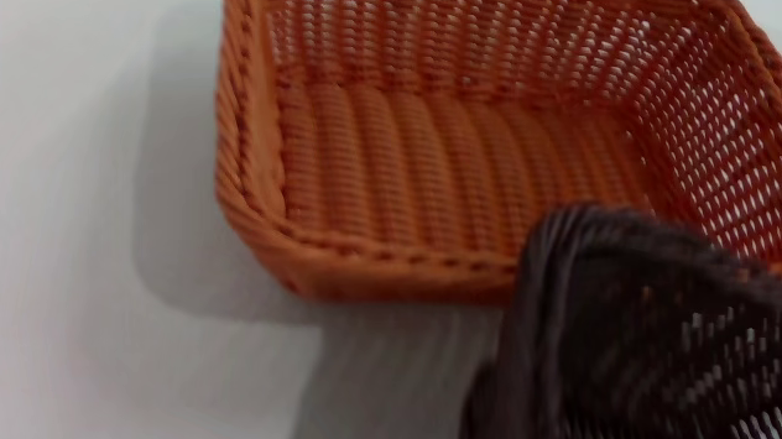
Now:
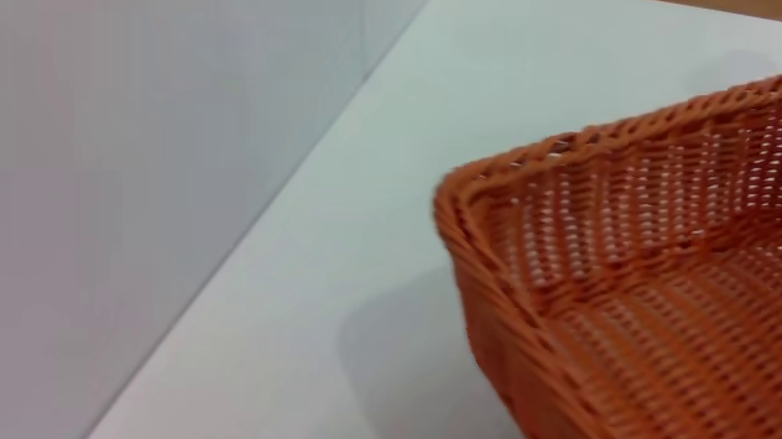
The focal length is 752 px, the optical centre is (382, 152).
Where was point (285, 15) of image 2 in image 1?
out of view
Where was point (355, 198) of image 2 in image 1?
out of view
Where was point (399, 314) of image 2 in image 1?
[195, 69]
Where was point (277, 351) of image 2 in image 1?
[52, 76]
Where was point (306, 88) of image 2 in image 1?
out of view
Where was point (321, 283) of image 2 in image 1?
[116, 22]
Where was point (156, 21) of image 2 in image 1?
out of view
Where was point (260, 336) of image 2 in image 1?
[35, 58]
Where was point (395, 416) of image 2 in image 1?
[169, 158]
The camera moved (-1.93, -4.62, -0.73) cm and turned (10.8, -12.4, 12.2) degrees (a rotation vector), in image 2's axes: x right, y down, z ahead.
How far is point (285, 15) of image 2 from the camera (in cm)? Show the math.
Match in image 1: out of view, so can't triangulate
Estimated depth ≈ 47.4 cm
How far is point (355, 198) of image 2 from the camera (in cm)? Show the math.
Match in image 1: out of view, so can't triangulate
Estimated depth ≈ 50.6 cm
